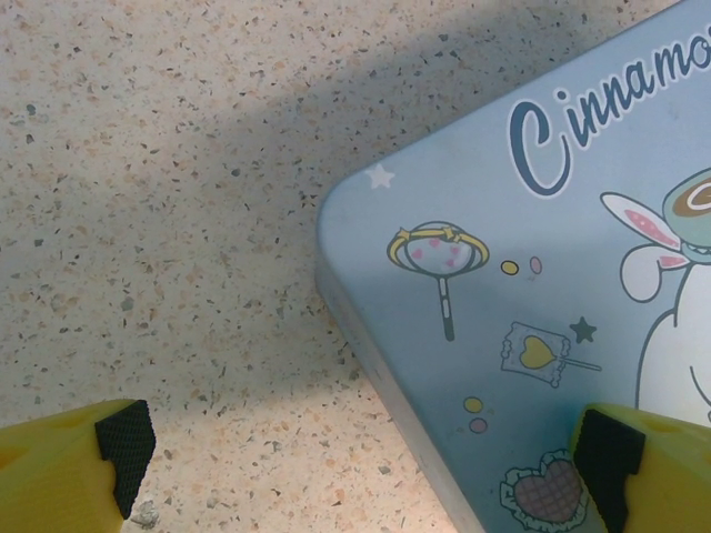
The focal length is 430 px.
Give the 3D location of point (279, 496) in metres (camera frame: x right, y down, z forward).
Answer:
(-0.026, 0.080, 0.149)

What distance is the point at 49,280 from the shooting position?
0.15 meters

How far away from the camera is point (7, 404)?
144 mm

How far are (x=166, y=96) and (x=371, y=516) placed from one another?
0.581ft

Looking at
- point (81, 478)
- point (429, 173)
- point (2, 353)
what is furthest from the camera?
point (2, 353)

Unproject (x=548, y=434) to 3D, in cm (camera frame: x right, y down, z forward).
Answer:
(4.1, 3.6, 9.0)

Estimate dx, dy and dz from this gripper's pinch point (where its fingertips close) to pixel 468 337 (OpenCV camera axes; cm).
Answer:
(2.2, -1.9, -0.2)

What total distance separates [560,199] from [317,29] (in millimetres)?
136

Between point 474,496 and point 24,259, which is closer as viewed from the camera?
point 474,496

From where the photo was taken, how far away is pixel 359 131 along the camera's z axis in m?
0.18

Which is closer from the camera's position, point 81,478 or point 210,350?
point 81,478

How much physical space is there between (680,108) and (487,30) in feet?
0.37

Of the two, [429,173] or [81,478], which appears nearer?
[81,478]

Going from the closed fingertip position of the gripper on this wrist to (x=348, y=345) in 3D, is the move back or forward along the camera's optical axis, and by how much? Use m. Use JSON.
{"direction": "forward", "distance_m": 0.068}

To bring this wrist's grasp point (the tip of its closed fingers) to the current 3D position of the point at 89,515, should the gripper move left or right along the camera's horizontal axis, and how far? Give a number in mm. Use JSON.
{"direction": "left", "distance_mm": 48}

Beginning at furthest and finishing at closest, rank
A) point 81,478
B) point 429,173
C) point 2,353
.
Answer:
point 2,353 > point 429,173 > point 81,478

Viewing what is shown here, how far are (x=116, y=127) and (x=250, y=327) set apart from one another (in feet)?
0.31

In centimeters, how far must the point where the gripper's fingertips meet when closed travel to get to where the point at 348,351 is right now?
6.8

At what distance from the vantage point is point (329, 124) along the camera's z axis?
17.7cm

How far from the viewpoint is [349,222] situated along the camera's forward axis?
9.2 centimetres

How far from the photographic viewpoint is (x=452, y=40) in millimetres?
192

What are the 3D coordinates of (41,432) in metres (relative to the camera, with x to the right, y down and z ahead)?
(-0.055, 0.029, 0.075)

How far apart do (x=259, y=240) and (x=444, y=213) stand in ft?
0.29

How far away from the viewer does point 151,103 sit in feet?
0.56

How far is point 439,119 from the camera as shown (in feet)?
0.60

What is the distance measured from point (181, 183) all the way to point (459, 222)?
11.5 cm

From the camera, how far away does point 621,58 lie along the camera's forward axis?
0.357 feet
